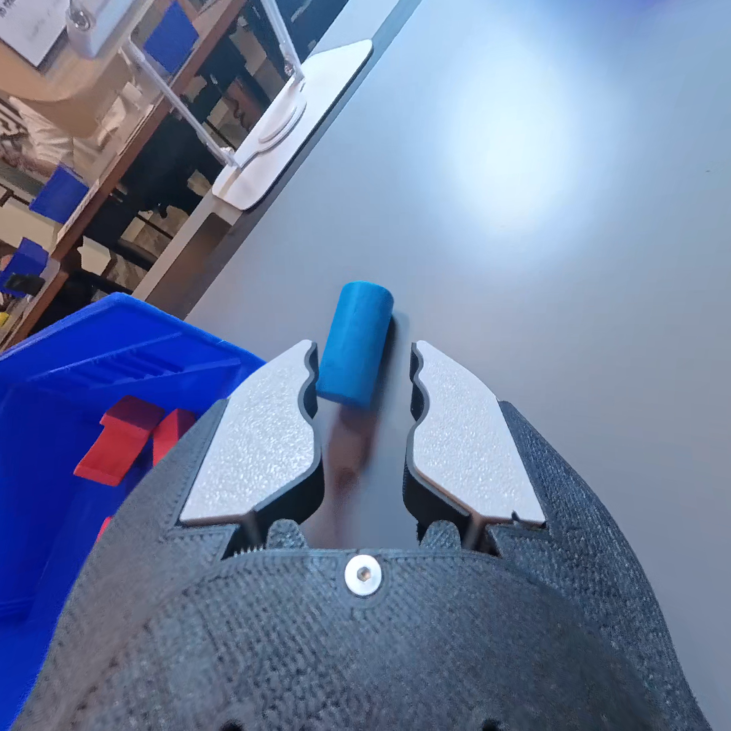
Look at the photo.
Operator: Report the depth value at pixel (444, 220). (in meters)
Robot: It's 0.183 m away.
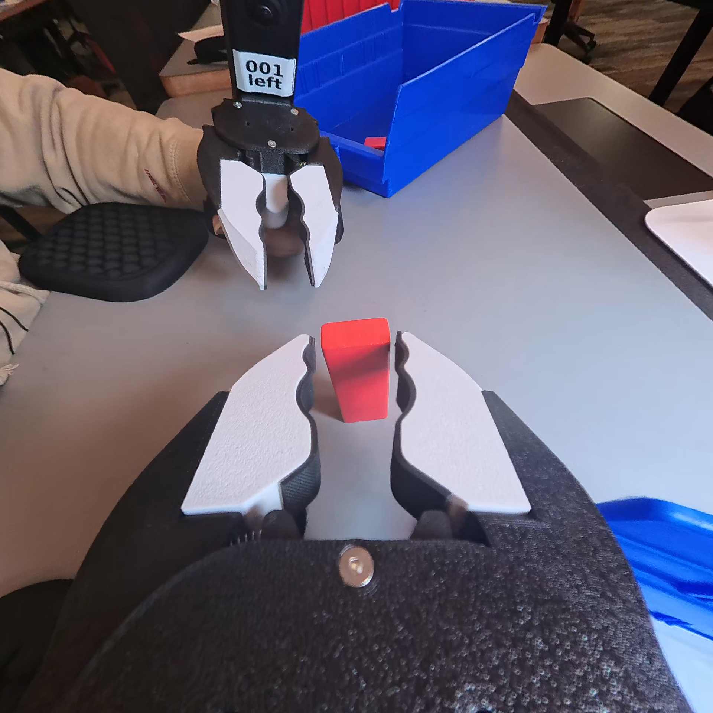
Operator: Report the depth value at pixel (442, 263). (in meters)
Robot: It's 0.280 m away.
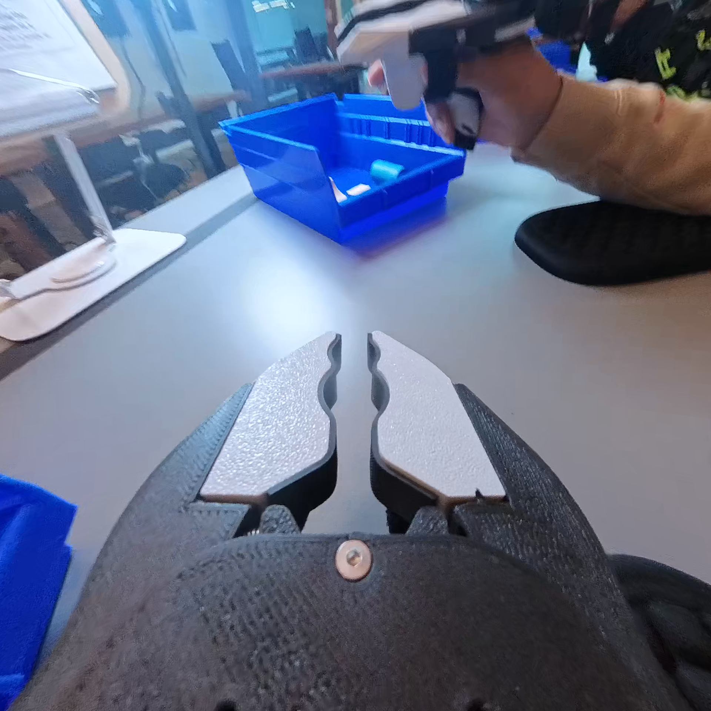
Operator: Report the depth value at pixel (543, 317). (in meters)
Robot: It's 0.243 m away.
